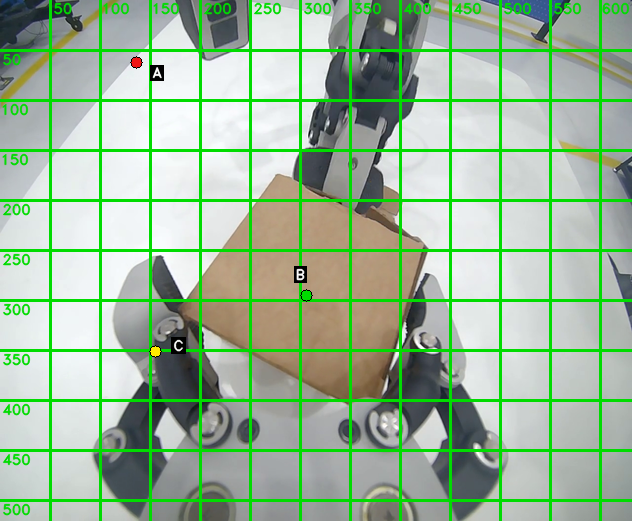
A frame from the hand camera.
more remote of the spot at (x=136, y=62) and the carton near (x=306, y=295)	the spot at (x=136, y=62)
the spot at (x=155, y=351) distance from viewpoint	3 inches
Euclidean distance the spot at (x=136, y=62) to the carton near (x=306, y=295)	15 inches
